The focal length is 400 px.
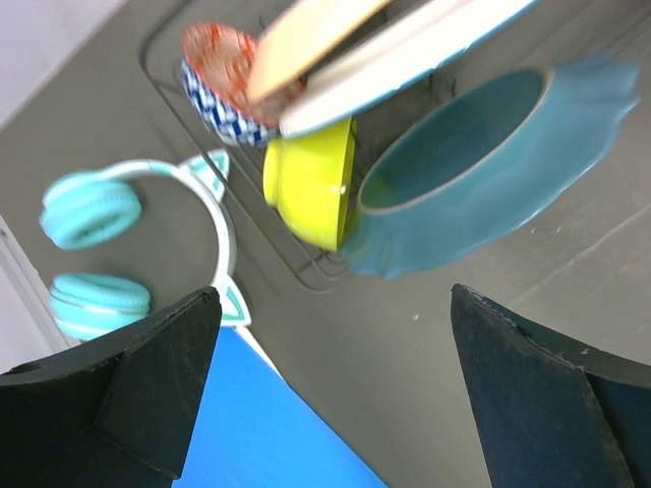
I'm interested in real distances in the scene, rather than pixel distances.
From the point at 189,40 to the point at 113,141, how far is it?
0.644ft

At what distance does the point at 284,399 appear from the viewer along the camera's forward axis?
391 millimetres

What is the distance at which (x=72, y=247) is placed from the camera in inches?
15.67

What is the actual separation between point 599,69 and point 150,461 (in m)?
0.266

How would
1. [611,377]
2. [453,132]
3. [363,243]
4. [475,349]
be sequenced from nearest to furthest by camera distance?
1. [611,377]
2. [475,349]
3. [363,243]
4. [453,132]

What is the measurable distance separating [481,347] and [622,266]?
303 mm

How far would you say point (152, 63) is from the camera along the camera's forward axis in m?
0.436

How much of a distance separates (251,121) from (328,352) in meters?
0.224

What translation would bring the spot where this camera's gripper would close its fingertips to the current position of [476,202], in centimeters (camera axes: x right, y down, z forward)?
(7.1, -4.0, 4.7)

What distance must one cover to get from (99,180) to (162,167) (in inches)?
2.41

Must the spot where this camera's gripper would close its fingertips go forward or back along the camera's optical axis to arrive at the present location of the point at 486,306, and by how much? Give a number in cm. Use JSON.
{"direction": "back", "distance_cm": 3.3}

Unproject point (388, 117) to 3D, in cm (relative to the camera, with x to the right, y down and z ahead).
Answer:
(5.5, -12.1, 37.8)

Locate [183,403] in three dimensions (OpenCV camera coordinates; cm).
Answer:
(-4.3, 4.7, 11.6)

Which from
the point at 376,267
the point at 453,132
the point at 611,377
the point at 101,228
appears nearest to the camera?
the point at 611,377

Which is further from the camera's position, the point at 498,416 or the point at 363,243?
the point at 363,243

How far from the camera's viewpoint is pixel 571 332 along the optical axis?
34.4 cm

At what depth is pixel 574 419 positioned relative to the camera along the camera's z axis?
0.068 metres

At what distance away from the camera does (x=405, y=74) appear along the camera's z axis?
19.4 cm

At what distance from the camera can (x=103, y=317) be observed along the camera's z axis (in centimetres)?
36.5

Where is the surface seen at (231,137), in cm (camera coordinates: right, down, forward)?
(-8.0, -8.7, 32.1)

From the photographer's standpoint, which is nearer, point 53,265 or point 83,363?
point 83,363

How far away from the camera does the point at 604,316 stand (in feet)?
1.110

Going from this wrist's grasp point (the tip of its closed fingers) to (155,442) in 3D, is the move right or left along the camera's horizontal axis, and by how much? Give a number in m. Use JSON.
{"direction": "left", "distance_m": 0.045}

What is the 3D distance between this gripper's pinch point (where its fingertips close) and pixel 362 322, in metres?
0.240

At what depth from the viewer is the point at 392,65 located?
0.199m

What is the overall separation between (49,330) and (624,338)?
62.0cm

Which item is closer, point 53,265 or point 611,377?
point 611,377
